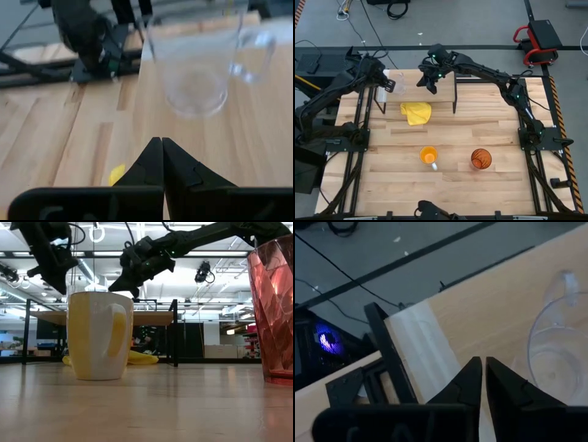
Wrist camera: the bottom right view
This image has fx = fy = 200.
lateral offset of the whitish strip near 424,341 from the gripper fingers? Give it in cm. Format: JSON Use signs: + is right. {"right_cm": -5.3}
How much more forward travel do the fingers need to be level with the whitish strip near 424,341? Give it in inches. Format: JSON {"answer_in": 3.2}
